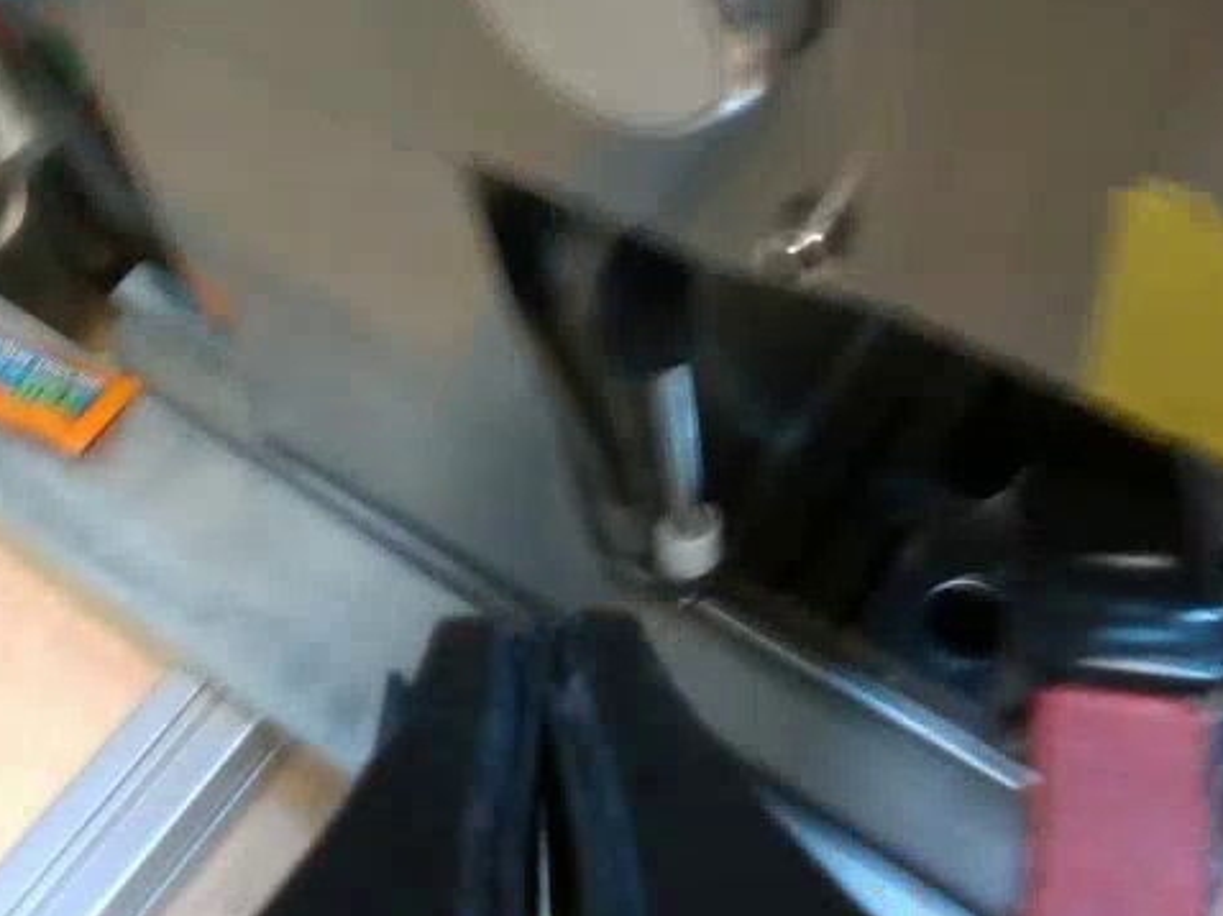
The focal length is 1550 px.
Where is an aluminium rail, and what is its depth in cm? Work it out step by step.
Pixel: (103, 830)
Endpoints: (46, 809), (154, 904)
Apparent size = sqrt((154 - 46)^2 + (904 - 809)^2) = 144 px
True size: about 3.5 cm
Distance = focal length * true size / apparent size = 1550 * 3.5 / 144 = 37.7 cm
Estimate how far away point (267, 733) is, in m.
0.39
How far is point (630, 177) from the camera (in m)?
0.21
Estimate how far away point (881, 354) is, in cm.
38.5
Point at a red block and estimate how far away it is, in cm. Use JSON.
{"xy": [1127, 830], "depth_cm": 19.5}
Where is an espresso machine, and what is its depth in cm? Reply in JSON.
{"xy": [346, 252], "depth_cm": 29.4}
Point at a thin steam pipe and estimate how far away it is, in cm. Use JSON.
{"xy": [674, 469], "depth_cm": 31.1}
